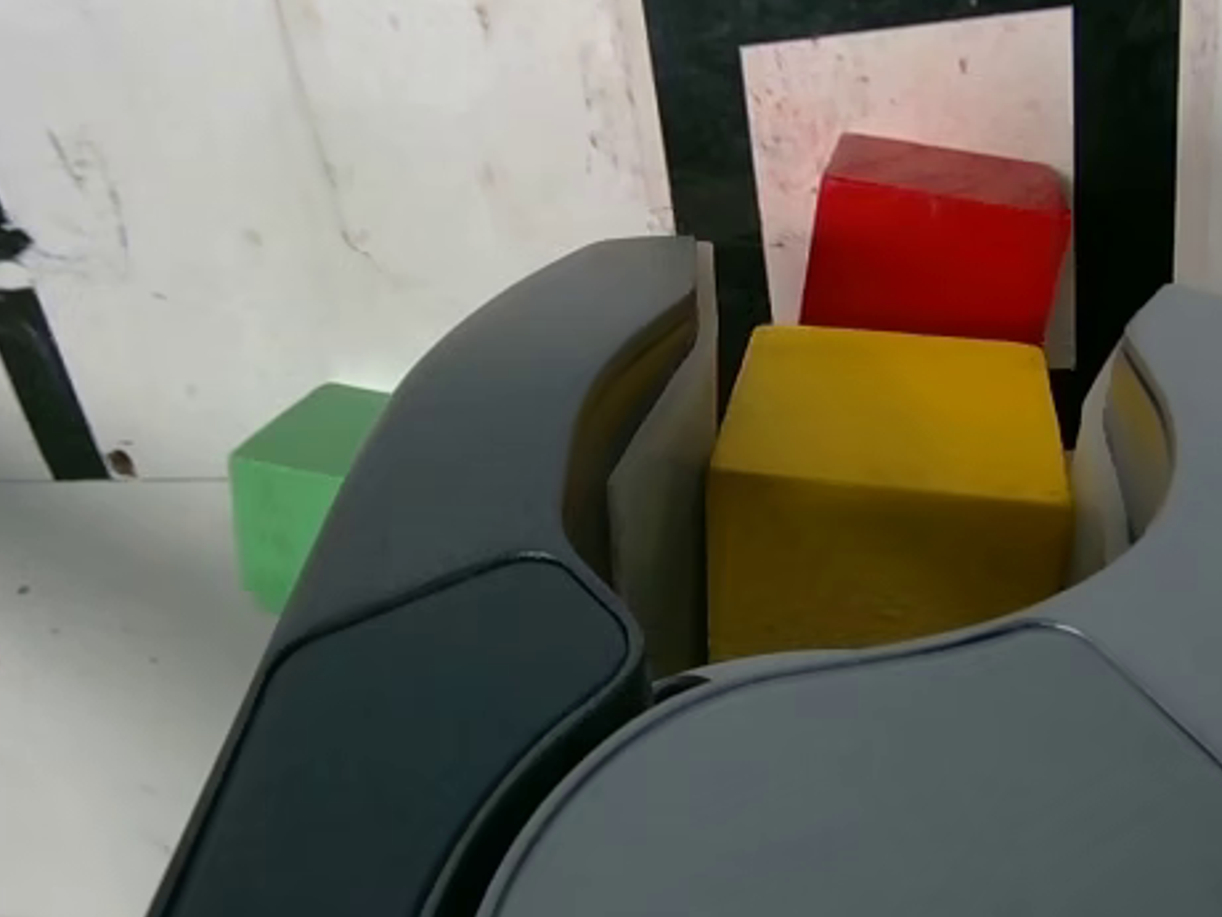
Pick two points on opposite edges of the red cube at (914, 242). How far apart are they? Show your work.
Real size ≈ 3.9 cm
Edges: (816, 227), (1059, 264)
Apparent size = √((1059 − 816)² + (264 − 227)²) = 246 px
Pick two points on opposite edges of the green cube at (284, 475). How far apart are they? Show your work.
Real size ≈ 4.7 cm
Edges: (239, 565), (331, 385)
Apparent size = √((331 − 239)² + (565 − 385)²) = 202 px
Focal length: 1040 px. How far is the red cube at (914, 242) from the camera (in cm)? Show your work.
Depth = focal length × real size / apparent size = 1040 × 3.9 / 246 = 16.5 cm
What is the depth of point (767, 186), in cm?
21.0
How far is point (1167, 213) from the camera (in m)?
0.194
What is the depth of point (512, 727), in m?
0.065
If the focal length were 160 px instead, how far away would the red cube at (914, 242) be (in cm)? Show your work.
Depth = focal length × real size / apparent size = 160 × 3.9 / 246 = 2.5 cm
